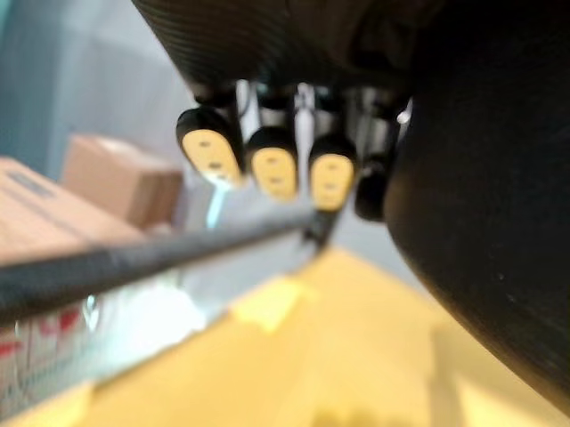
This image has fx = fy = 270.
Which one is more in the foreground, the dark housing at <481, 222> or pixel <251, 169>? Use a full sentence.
Between the dark housing at <481, 222> and pixel <251, 169>, the one closer to the camera is the dark housing at <481, 222>.
